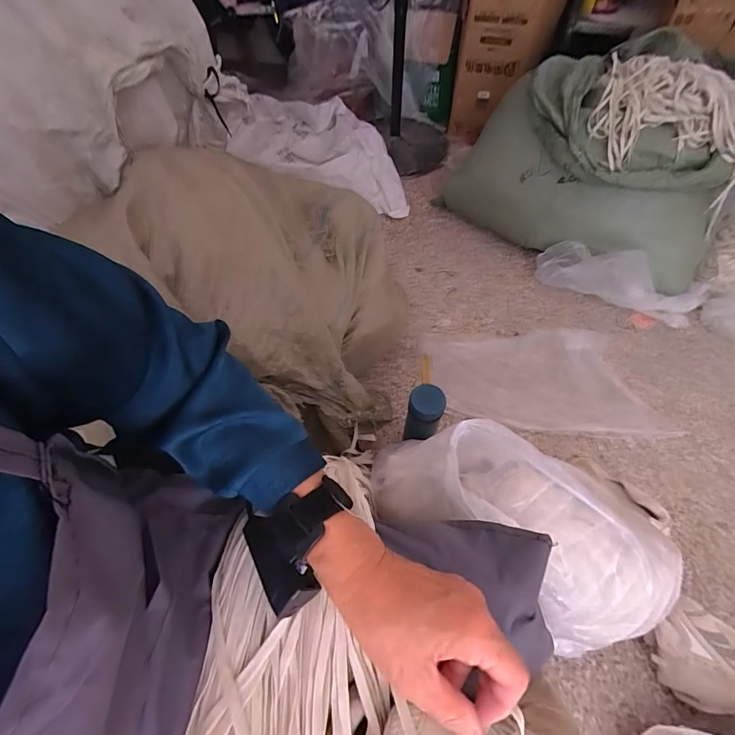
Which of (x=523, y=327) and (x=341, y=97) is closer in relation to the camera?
(x=523, y=327)

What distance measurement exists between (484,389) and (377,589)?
2.353 feet

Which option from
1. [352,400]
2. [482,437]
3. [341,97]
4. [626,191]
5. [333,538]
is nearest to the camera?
[333,538]

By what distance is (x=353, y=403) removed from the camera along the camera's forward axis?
0.737 metres

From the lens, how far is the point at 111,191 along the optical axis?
2.392 feet

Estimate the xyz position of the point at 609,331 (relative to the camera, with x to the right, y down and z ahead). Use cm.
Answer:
(61.4, -9.1, 100.7)

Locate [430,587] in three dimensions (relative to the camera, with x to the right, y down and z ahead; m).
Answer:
(0.040, 0.139, 0.250)

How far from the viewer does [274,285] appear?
0.593 metres

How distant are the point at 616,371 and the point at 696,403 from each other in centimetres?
18.8

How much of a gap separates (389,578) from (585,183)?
98.0 cm

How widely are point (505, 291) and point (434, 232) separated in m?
0.290

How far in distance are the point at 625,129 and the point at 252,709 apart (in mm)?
1131

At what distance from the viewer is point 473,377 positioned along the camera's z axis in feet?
3.034

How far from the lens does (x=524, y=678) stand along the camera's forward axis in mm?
237

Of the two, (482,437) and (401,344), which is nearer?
(482,437)

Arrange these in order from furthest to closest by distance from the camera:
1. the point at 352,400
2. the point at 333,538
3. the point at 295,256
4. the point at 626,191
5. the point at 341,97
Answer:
the point at 341,97 → the point at 626,191 → the point at 352,400 → the point at 295,256 → the point at 333,538

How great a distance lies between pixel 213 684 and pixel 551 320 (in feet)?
3.358

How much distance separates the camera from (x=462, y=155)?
4.276ft

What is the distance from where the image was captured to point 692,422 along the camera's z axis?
34.84 inches

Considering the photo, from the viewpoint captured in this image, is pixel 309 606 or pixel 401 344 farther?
pixel 401 344

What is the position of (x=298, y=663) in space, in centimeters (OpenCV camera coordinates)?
(-4.9, 21.2, 28.3)

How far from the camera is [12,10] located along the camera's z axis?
585mm

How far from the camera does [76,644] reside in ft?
0.552
